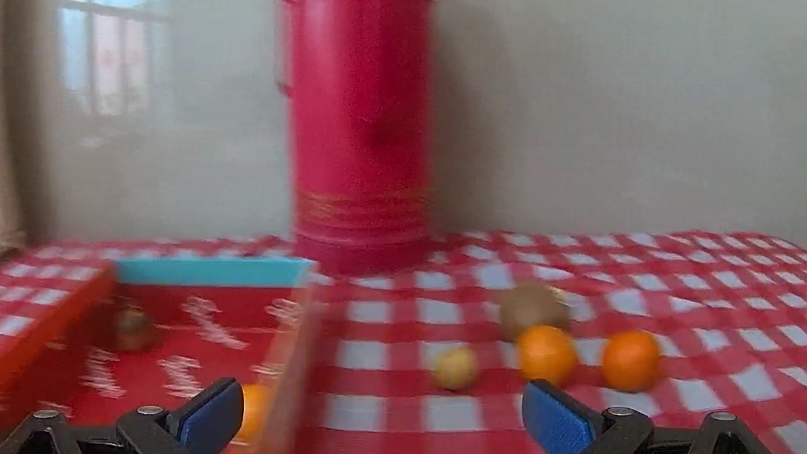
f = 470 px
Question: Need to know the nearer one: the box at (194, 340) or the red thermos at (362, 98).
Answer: the box

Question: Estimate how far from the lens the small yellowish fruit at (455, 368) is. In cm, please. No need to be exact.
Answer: 27 centimeters

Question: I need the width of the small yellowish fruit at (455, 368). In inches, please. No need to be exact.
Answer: 1 inch

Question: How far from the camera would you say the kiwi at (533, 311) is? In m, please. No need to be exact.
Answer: 0.30 meters

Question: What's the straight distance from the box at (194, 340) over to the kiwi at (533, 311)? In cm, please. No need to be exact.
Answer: 24 centimeters

